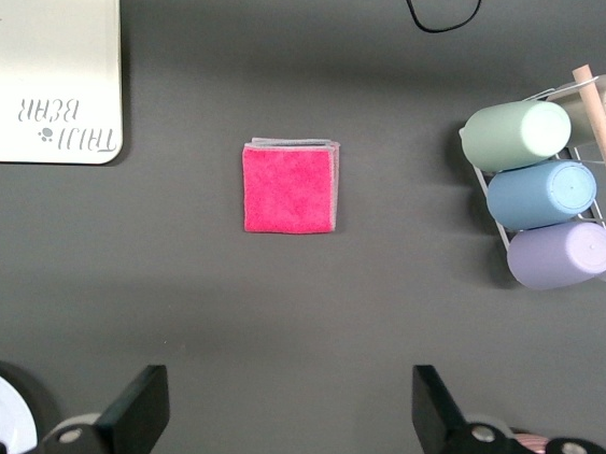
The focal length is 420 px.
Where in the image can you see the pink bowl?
[532,442]

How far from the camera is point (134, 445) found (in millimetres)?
122

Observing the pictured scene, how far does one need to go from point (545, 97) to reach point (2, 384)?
0.777 m

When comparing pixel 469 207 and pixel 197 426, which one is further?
pixel 197 426

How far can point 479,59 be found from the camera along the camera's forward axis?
1.767 ft

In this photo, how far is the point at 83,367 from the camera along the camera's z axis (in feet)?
1.951

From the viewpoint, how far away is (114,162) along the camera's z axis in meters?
0.564

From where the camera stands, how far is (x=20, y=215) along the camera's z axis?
0.576 m

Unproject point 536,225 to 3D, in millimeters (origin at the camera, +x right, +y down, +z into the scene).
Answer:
(254, -2, 446)

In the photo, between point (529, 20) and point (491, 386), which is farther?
point (491, 386)

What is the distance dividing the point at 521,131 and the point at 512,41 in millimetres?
215

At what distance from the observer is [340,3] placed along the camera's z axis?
53.7 cm

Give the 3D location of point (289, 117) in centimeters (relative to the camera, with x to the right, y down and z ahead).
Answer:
(-1.8, -14.4, 55.2)

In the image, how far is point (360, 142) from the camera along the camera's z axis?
1.812ft

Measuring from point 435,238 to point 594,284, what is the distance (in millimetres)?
233

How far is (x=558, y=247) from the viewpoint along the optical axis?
418 mm

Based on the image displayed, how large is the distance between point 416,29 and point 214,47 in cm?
26.3
